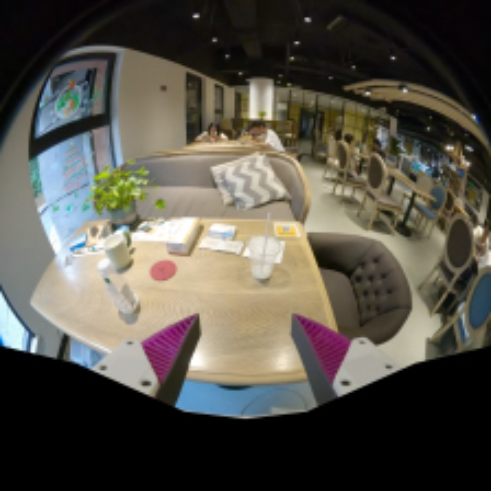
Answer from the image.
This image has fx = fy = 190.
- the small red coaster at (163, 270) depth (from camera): 0.557 m
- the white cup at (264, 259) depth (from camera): 0.503 m
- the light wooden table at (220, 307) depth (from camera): 0.464 m
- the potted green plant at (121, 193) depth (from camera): 0.638 m
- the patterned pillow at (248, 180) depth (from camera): 1.339 m
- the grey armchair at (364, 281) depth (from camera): 0.779 m
